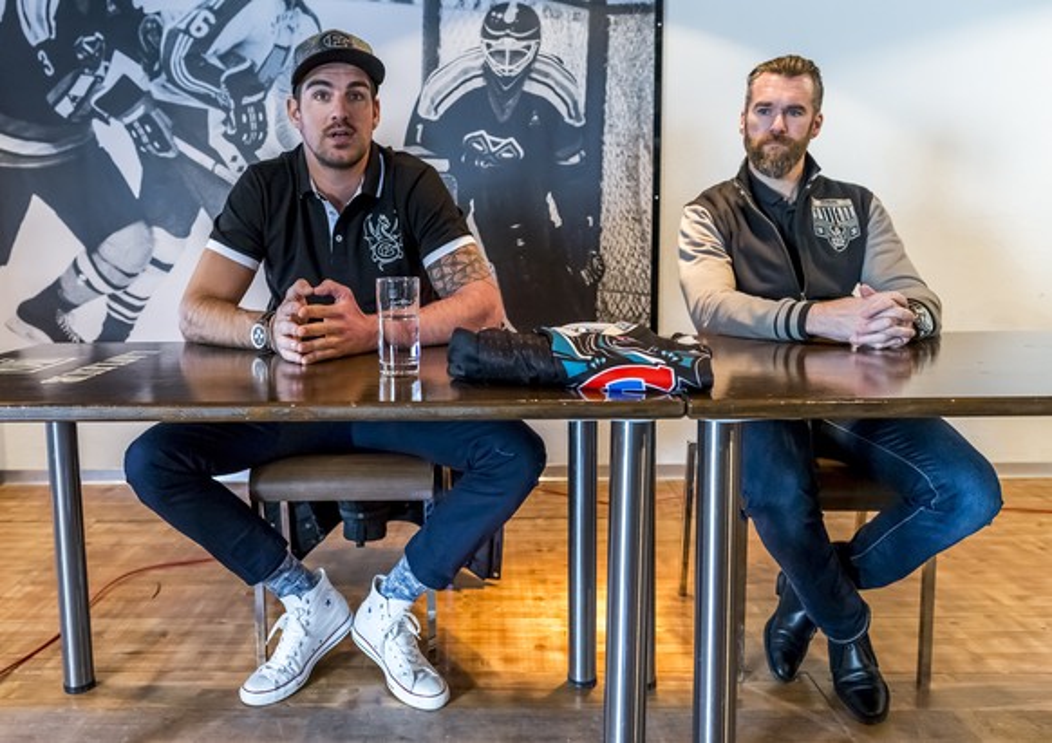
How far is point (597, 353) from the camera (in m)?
1.318
